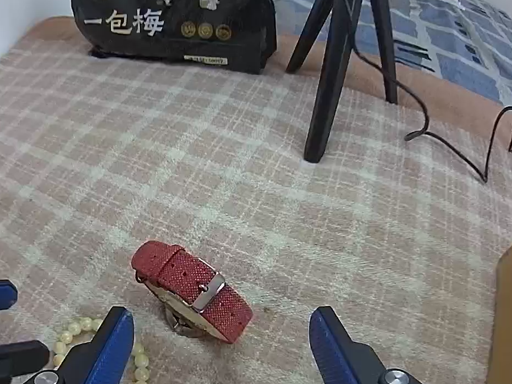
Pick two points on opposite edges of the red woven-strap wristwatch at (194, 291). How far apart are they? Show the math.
Physical size ≈ 6.1 cm
Endpoints: (143, 244), (240, 333)
Apparent size = √((240 - 143)² + (333 - 244)²) = 132 px
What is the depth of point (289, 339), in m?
0.17
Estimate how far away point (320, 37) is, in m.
0.40
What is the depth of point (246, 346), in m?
0.17
